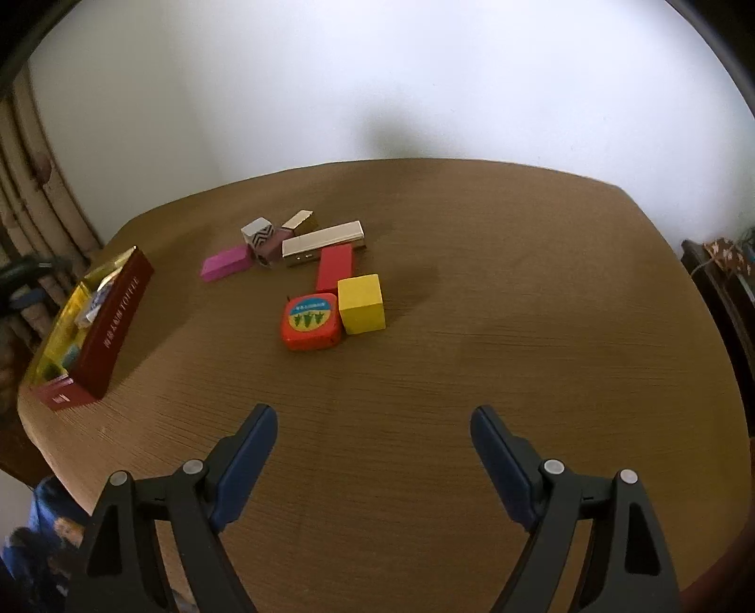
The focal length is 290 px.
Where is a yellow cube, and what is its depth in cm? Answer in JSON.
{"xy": [360, 303], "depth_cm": 20.9}
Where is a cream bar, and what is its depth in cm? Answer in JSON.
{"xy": [323, 243], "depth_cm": 28.4}
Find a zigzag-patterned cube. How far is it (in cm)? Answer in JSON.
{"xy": [258, 233], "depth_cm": 30.1}
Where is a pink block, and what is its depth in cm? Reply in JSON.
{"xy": [227, 263], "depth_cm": 29.8}
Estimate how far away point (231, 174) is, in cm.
50.2
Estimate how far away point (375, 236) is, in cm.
30.2
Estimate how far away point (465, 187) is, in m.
0.350
